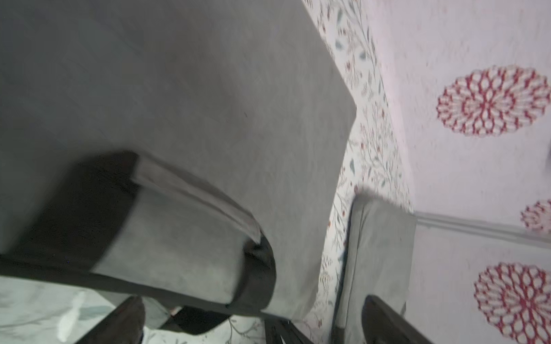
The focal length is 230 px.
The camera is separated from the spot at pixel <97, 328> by 0.068 m.
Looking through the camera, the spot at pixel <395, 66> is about 0.527 m away.
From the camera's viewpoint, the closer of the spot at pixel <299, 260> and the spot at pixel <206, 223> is the spot at pixel <206, 223>.
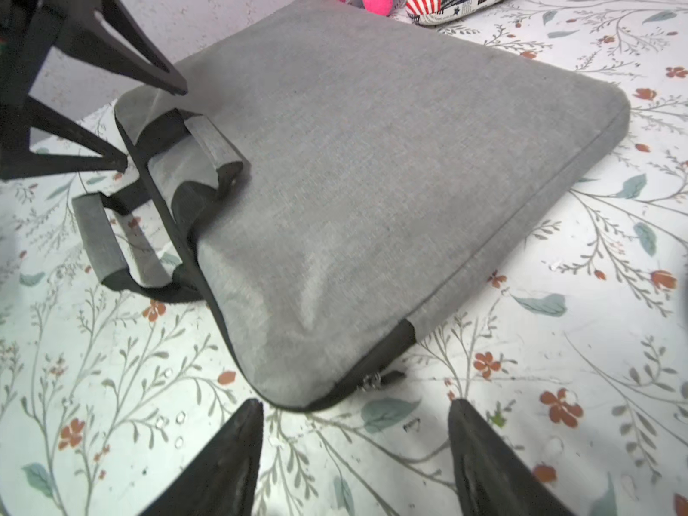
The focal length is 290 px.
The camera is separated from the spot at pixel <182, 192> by 0.193 m.
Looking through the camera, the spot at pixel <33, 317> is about 0.241 m away.
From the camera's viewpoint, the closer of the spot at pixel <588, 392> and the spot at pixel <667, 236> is the spot at pixel <588, 392>.
